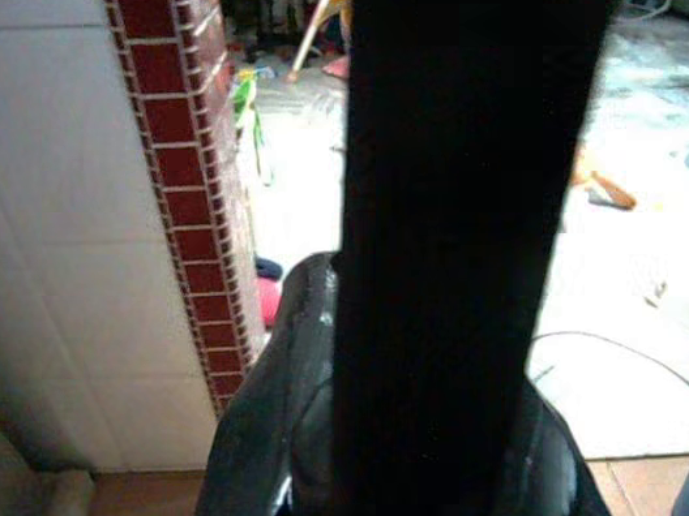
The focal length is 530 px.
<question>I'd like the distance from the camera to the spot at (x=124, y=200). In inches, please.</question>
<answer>It's about 21.9 inches away.</answer>
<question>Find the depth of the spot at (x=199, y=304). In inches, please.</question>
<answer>Estimated at 25.3 inches.</answer>
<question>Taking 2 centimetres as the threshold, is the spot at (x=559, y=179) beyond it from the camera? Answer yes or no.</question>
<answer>yes</answer>
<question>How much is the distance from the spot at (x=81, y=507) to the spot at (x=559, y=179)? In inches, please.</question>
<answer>roughly 37.1 inches</answer>
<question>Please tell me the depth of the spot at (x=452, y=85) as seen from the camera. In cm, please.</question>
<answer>That's 5.0 centimetres.</answer>
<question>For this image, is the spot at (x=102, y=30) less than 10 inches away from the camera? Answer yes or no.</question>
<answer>no</answer>
